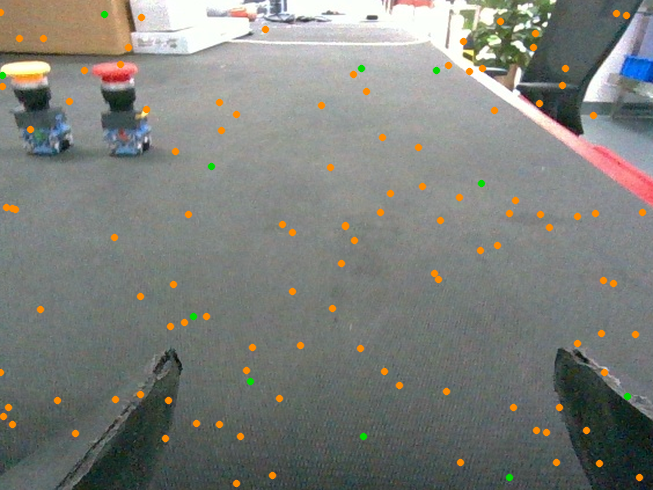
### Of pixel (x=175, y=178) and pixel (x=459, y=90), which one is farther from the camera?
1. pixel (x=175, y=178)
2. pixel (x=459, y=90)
2.

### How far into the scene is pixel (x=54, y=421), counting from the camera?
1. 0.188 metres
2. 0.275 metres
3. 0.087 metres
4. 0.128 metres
1.

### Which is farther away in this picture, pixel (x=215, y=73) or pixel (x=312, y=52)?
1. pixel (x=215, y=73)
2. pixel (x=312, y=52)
2.

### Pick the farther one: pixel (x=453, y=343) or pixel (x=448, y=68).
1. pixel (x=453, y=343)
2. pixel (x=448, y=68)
2.

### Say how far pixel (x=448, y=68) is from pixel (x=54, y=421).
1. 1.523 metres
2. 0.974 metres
2.

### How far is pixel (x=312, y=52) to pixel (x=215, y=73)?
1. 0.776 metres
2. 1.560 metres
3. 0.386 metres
3.

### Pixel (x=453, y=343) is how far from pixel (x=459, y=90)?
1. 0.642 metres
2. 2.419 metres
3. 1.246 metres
1.

